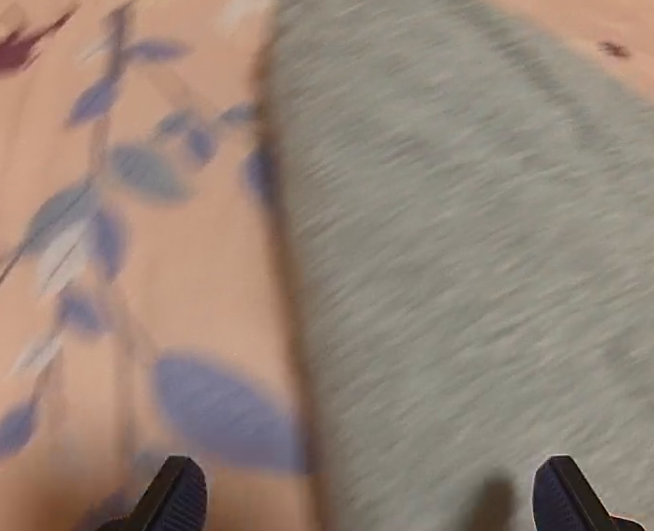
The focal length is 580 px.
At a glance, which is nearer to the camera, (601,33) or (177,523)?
(177,523)

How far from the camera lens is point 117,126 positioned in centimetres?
22.7

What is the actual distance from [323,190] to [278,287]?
0.123 ft

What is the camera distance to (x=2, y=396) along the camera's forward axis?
153 mm

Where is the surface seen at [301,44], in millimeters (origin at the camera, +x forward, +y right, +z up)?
(217, -11, 87)

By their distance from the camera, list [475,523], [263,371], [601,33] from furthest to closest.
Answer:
[601,33], [263,371], [475,523]

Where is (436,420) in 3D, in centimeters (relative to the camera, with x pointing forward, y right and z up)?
(14.3, 2.8, -4.0)

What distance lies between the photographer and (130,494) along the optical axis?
5.74 inches

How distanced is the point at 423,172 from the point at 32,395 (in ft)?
0.462

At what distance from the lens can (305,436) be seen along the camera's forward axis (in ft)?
0.554

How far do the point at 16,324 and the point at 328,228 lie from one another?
0.347ft

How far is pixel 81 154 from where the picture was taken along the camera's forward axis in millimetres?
215

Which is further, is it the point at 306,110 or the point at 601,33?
the point at 601,33

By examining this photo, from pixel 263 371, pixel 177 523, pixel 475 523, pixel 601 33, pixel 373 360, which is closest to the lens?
pixel 177 523

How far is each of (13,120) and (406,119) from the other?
16.8 centimetres

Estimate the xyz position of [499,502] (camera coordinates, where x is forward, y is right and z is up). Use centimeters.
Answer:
(13.4, 4.4, -6.0)

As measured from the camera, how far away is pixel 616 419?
150 millimetres

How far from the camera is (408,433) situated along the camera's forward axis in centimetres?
14.2

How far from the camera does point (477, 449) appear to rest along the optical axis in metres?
0.140

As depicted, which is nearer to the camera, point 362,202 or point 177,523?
point 177,523

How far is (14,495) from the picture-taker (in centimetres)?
13.7

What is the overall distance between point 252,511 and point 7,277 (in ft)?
0.369

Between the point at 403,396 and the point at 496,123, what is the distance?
0.109 meters
